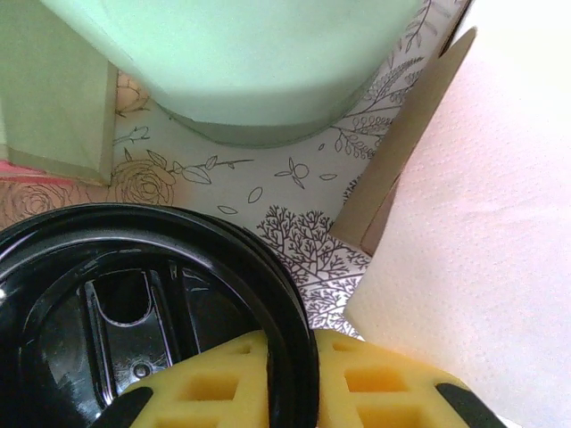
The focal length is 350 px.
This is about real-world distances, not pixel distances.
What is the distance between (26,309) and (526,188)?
13.7 centimetres

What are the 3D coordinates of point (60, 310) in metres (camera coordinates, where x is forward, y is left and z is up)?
(0.099, 0.066, -0.028)

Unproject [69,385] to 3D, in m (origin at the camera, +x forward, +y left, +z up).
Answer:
(0.100, 0.064, -0.050)

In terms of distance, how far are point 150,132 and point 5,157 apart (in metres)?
0.06

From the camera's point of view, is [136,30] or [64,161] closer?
[136,30]

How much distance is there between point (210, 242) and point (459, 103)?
7.1cm

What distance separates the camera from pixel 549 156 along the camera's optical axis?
9.0cm

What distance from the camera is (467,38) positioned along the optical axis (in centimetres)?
8.7

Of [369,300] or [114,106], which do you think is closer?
[369,300]

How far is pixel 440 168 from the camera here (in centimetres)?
8.7

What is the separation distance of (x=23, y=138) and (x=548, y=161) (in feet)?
0.45

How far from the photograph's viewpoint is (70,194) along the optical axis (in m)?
0.14

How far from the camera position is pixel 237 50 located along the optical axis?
0.209ft

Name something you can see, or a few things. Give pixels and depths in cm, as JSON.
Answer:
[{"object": "pale-green holder", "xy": [260, 62], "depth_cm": 6.9}, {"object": "round black lid", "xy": [135, 304], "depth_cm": 10.1}]

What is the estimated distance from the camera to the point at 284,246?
0.450ft

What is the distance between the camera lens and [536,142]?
0.294 feet

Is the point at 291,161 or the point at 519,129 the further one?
the point at 291,161

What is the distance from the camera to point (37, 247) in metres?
0.08
